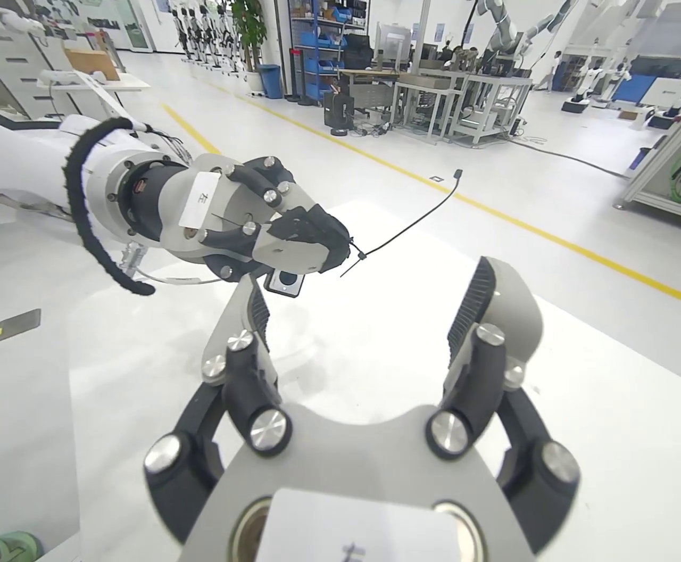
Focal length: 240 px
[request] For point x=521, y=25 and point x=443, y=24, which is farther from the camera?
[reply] point x=443, y=24
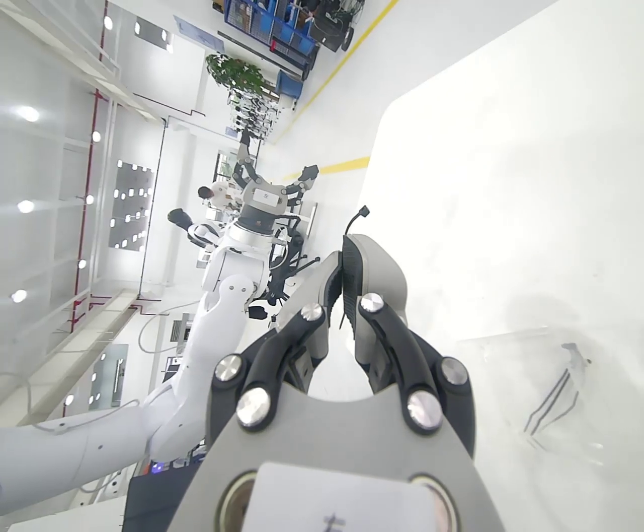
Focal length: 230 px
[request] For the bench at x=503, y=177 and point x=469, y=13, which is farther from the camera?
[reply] point x=469, y=13
